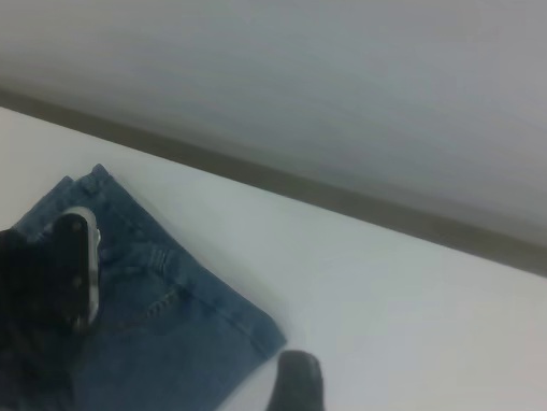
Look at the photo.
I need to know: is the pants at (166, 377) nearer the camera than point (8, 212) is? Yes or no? yes
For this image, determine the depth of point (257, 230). 64.0 centimetres
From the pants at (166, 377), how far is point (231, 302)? 8.8 centimetres
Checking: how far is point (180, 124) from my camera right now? 74.3 centimetres
